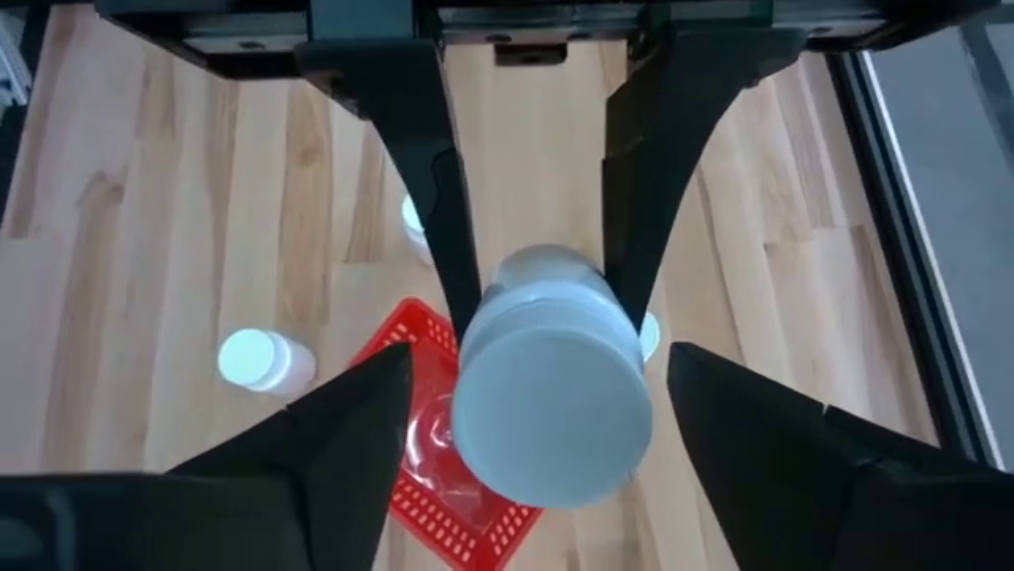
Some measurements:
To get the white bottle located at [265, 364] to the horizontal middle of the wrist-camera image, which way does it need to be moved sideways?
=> right
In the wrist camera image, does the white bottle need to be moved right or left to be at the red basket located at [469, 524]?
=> right
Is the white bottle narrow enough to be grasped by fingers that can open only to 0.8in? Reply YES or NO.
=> NO
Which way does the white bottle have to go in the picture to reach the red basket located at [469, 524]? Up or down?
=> down
